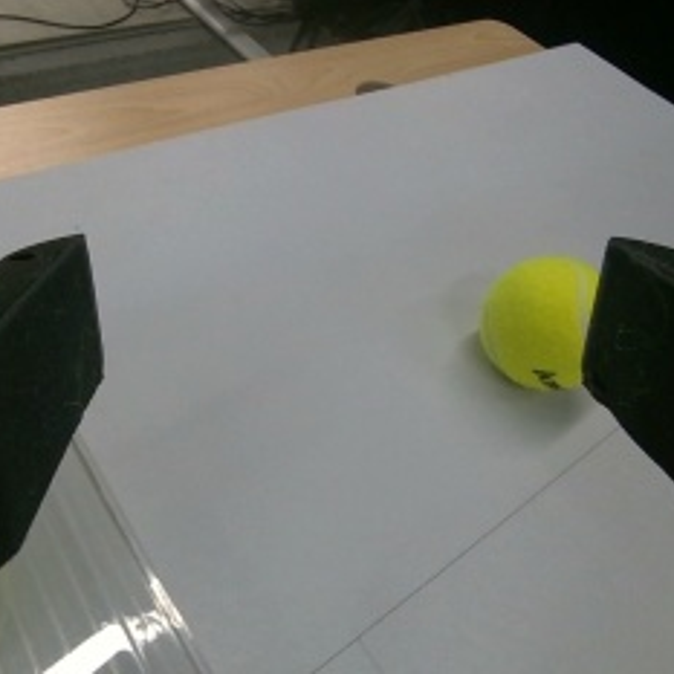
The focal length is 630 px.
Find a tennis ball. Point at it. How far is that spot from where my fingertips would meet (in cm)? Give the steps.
Where the fingertips would meet: pixel (331, 299), depth ≈ 10.8 cm
Tennis ball: pixel (539, 296), depth ≈ 28.6 cm
Ahead = object depth − fingertip depth = 28.6 − 10.8 = 17.8 cm
Right of the fingertips ≈ 10.3 cm
Down from the fingertips ≈ -0.9 cm
Straight-line distance = √(ahead² + right² + down²) = √(17.8² + 10.3² + (-0.9)²) = 20.6 cm
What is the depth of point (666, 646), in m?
0.25
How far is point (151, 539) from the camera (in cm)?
23.9
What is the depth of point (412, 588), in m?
0.25
